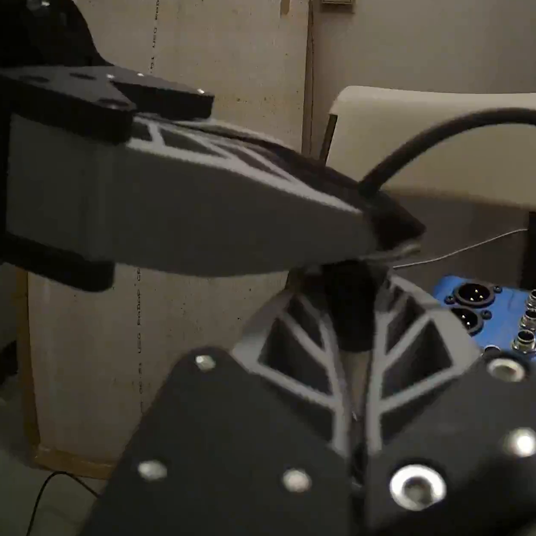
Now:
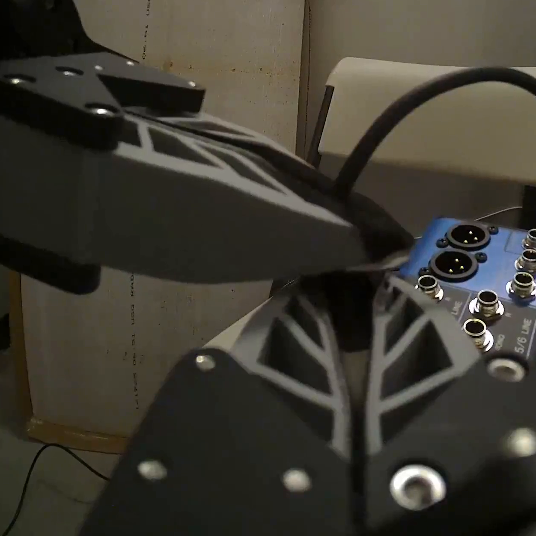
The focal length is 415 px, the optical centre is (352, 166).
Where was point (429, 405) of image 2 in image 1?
on the gripper
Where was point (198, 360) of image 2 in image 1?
on the gripper
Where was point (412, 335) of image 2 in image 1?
on the gripper
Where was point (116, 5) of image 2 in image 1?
[123, 37]
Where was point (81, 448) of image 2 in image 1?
[88, 476]
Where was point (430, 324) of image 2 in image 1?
on the gripper
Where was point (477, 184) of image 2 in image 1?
[481, 207]
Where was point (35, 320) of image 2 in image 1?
[42, 349]
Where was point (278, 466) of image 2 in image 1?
on the gripper
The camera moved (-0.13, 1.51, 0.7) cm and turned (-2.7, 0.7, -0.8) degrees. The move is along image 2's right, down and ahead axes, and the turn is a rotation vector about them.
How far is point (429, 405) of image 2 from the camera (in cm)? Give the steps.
Same point in image 1: it moves with the camera, so can't triangulate
Depth by eye: about 6.7 cm
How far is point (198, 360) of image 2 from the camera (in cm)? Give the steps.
Same point in image 1: it moves with the camera, so can't triangulate
Depth by eye: about 7.6 cm
